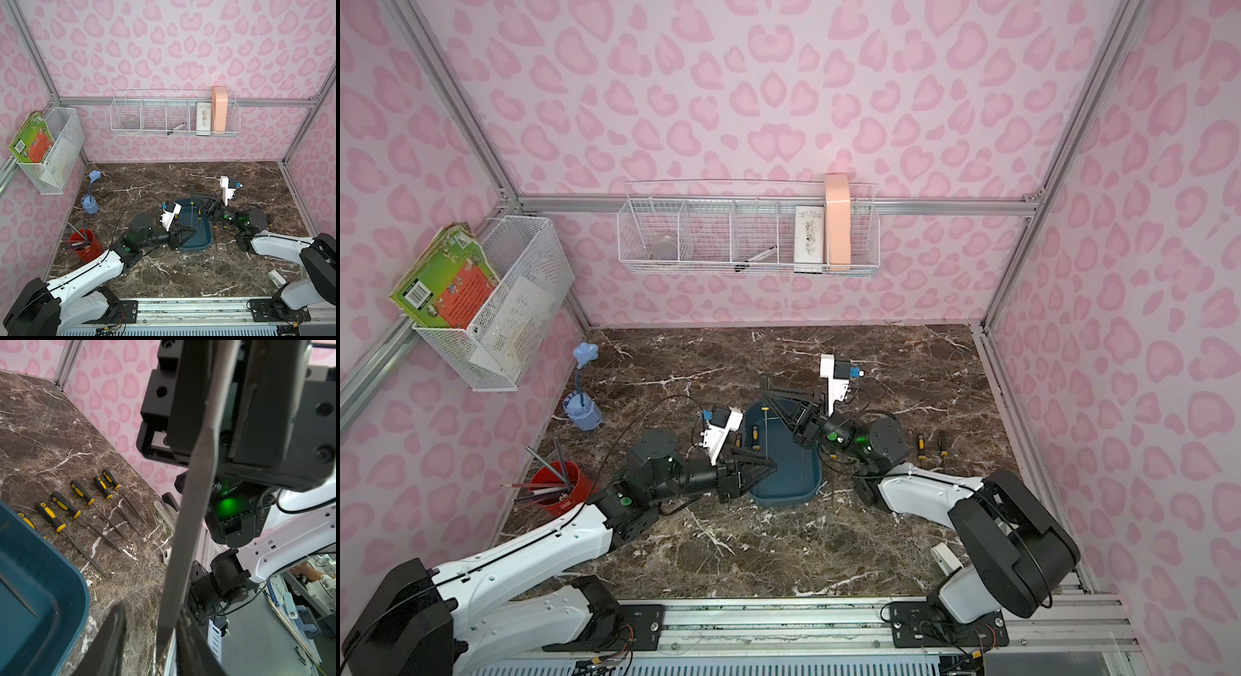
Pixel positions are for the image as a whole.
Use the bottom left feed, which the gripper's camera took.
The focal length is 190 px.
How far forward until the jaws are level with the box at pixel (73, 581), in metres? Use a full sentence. To be level with the box at pixel (73, 581), the gripper must still advance 0.117 metres.
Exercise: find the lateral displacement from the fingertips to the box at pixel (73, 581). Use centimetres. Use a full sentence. Seen from the wrist camera, the box at pixel (73, 581) is offset from the fingertips by 10.0 centimetres to the left.
